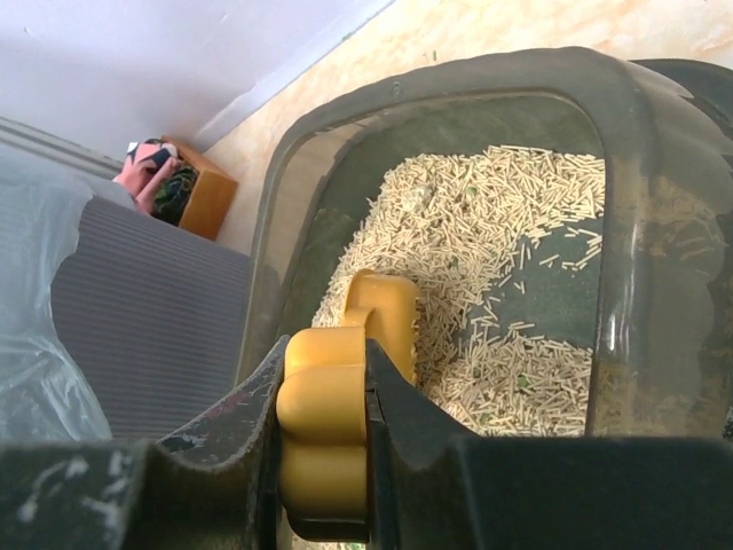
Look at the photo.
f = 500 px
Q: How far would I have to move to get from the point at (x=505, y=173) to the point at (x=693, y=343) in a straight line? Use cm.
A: 16.1
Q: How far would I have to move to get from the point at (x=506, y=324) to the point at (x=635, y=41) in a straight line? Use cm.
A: 16.1
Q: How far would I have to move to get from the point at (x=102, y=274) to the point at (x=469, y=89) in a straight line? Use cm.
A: 27.6
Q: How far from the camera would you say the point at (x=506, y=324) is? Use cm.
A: 26.2
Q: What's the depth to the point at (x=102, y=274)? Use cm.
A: 33.2
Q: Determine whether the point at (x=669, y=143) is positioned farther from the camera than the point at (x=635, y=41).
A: no
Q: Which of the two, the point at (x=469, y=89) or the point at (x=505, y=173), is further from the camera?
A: point at (x=505, y=173)
